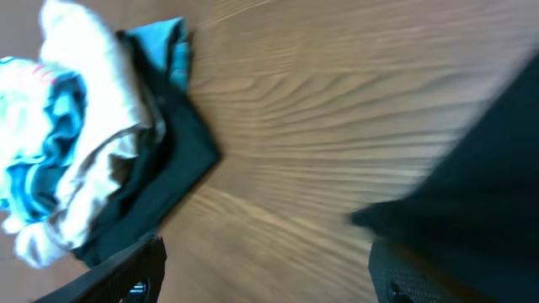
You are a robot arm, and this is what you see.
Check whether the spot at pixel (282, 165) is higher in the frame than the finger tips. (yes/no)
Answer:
Yes
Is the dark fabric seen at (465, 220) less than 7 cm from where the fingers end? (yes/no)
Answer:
No
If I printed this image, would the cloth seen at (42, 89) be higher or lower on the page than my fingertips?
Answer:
Higher
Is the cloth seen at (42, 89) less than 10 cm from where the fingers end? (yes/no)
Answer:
No
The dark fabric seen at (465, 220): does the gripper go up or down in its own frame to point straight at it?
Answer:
Down
